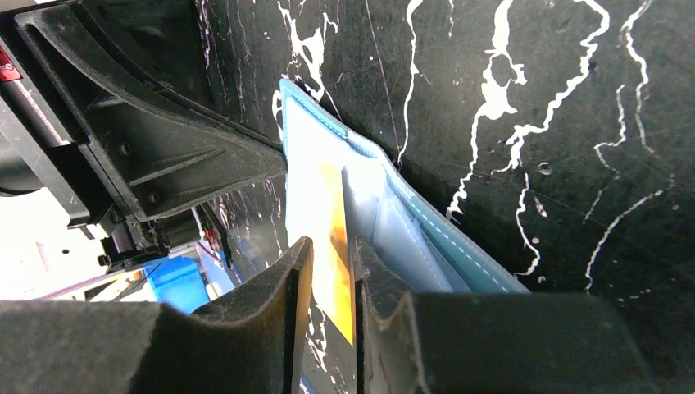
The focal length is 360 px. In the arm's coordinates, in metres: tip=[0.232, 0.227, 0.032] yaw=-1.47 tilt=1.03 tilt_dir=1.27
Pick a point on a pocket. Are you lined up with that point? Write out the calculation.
Pocket: pixel (406, 242)
Spot straight below the gripper: (367, 227)
Gap right in the picture ≈ 0.032 m
Gap up in the picture ≈ 0.016 m (as if seen from straight overhead; perspective puts the point's pixel below the landing spot)
Picture right, in the arm's axes = (cos(yaw), sin(yaw)) = (cos(-1.47), sin(-1.47)) = (0.101, -0.995)
Picture up, in the arm's axes = (-sin(yaw), cos(yaw)) = (0.995, 0.101)
Move = gap right × picture right + gap up × picture up = 0.032 × (0.101, -0.995) + 0.016 × (0.995, 0.101) = (0.019, -0.030) m
Goal = tip + move = (0.232, 0.227) + (0.019, -0.030) = (0.251, 0.197) m
Length of the move = √(0.019² + (-0.030)²) = 0.036 m
Lined up (within 0.02 m)? 0.036 ≥ 0.02, so no
